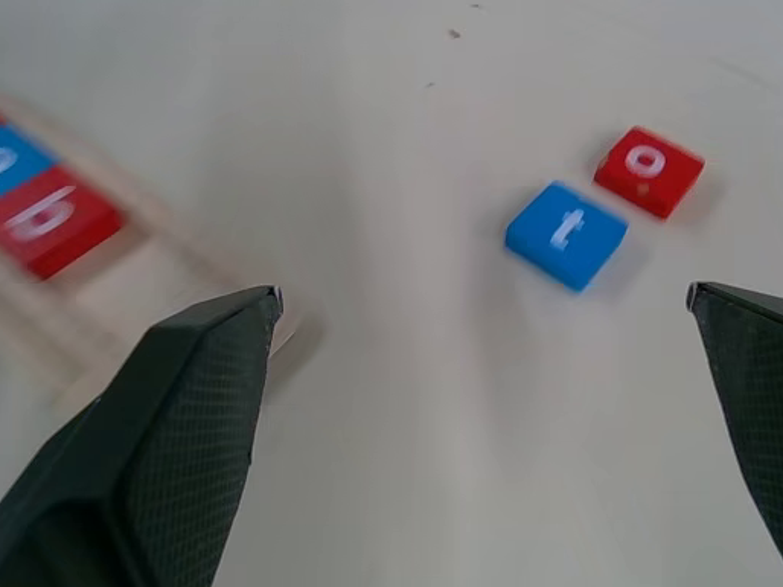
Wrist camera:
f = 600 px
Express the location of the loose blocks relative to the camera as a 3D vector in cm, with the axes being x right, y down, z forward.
(3.8, -0.8, 21.5)
